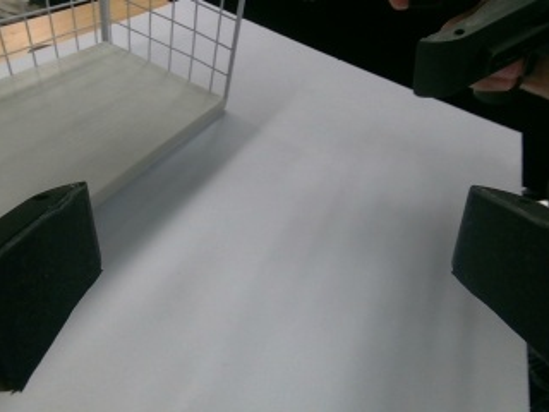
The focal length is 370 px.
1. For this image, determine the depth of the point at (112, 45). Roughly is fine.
383 mm
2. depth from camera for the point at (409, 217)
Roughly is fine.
330 mm
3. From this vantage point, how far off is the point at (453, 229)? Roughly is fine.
334 mm
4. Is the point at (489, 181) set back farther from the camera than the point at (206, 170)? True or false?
True
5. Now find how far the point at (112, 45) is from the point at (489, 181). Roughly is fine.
421 mm
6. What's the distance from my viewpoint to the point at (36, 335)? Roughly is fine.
60 mm
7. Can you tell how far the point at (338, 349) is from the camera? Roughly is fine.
228 mm
